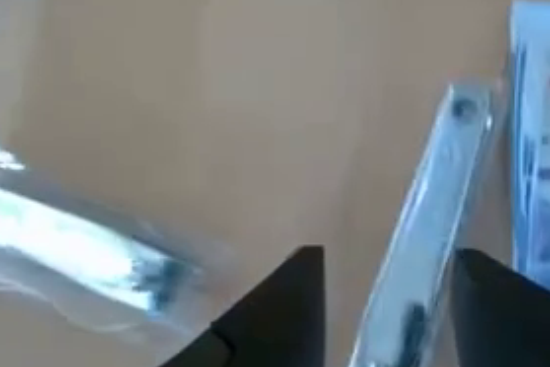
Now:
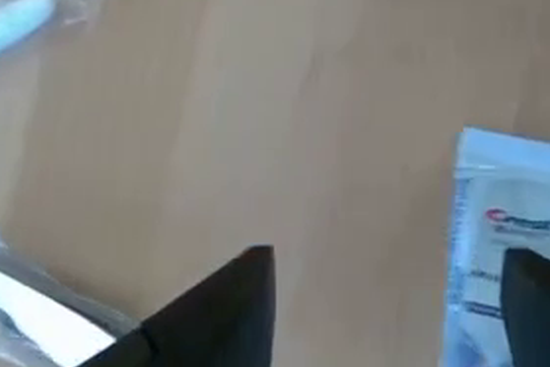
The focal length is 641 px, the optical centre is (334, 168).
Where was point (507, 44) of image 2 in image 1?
out of view
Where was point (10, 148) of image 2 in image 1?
[15, 59]
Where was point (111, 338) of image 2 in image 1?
[144, 250]
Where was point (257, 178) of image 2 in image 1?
[294, 68]
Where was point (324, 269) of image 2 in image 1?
[375, 159]
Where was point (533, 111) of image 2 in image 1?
out of view
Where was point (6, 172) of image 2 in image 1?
[12, 86]
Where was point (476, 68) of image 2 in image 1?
out of view
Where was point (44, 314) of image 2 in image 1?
[65, 232]
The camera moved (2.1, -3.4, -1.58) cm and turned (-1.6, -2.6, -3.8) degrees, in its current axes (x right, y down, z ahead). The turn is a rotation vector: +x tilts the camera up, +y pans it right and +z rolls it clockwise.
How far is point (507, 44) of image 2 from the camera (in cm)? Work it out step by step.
Match in image 1: out of view, so can't triangulate
Depth by eye ≈ 17.5 cm
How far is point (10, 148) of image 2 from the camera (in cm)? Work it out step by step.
Match in image 1: (15, 59)
Lens distortion: small
Without the rotation = (15, 59) rotated by (1.6, 2.6, 3.8) degrees = (57, 23)
Disparity in y = 23 − 148 = -125 px
Pixels from centre = 23 − 168 = -145 px
Depth = (focal length × move down − pixels from centre × move ahead) ÷ disparity = (641 × (-3.4) − (-145) × (-1.58)) ÷ (-125) = (-2179.4 − 229.1) ÷ (-125) = -2408.5 ÷ (-125) = 19.3 cm
